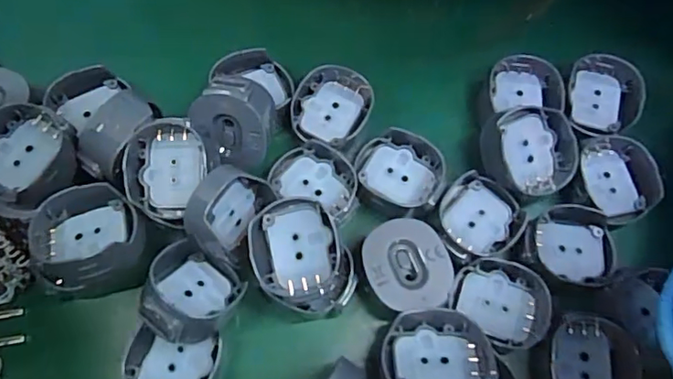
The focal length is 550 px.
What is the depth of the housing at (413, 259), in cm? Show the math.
Edges: (408, 218), (408, 312)
True size ≈ 2.8 cm
Size in the image = 312 − 218 = 94 px
Depth = focal length × true size ÷ size in the image = 550 × 2.8 ÷ 94 = 16.4 cm
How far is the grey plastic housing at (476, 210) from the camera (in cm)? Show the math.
Edges: (447, 189), (507, 249)
True size ≈ 2.6 cm
Size in the image = √((507 − 447)² + (249 − 189)²) = 85 px
Depth = focal length × true size ÷ size in the image = 550 × 2.6 ÷ 85 = 16.8 cm
